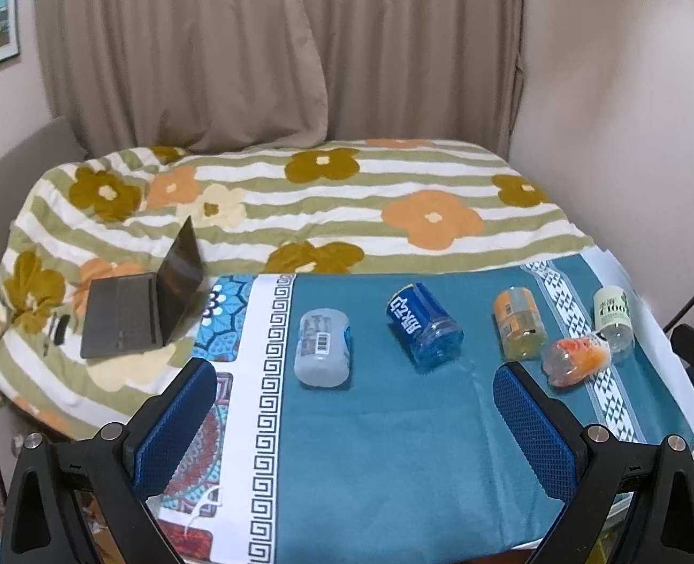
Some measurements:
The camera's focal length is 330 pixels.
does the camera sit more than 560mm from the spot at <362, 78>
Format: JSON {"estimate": true}
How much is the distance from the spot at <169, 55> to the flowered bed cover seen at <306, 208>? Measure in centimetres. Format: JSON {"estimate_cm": 95.1}
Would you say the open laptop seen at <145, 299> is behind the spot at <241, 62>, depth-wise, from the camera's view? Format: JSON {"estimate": false}
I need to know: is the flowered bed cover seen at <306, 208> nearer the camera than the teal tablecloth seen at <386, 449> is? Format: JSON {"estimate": false}
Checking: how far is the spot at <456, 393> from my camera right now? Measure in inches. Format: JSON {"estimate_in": 13.9}
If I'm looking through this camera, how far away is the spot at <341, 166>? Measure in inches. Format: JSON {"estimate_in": 42.4}
